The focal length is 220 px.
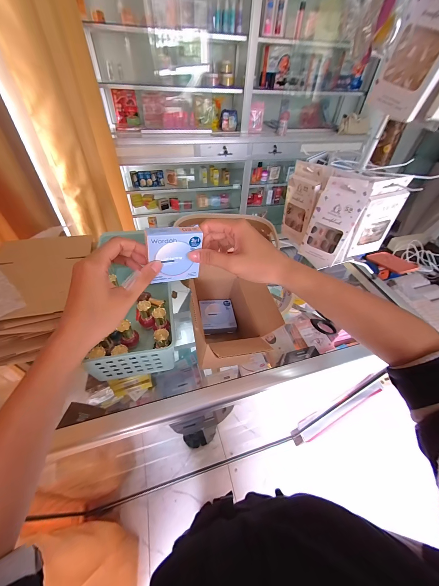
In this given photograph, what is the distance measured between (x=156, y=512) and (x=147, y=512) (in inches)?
1.55

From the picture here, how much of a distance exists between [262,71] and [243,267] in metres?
1.975

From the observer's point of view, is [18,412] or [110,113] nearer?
[18,412]

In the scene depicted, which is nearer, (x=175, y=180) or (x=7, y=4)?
(x=7, y=4)

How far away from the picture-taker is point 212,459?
3.713 feet

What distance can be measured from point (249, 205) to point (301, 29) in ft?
3.428

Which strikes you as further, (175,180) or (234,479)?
(175,180)

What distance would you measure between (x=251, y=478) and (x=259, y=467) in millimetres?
63

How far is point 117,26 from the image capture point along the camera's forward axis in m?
1.234

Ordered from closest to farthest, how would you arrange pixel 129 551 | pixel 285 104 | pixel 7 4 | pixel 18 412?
pixel 18 412
pixel 7 4
pixel 129 551
pixel 285 104

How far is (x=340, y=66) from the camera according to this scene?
64.22 inches

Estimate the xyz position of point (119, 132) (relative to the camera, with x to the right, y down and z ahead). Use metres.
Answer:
(-0.642, -1.030, 1.439)

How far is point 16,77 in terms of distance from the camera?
0.622 m

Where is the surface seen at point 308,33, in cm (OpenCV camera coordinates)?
(54.1, -158.3, 137.0)

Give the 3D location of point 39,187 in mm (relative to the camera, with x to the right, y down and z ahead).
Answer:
(-459, -269, 574)

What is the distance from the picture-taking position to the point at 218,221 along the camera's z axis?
10.45 inches

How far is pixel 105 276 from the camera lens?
230 mm

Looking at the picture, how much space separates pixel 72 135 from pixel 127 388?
860 mm

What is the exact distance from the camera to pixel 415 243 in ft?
3.016

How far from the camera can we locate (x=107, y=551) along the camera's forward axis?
77.5cm

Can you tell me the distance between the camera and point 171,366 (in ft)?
1.198

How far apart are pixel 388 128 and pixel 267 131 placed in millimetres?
1002

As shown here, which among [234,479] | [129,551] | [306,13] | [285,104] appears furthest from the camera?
[285,104]
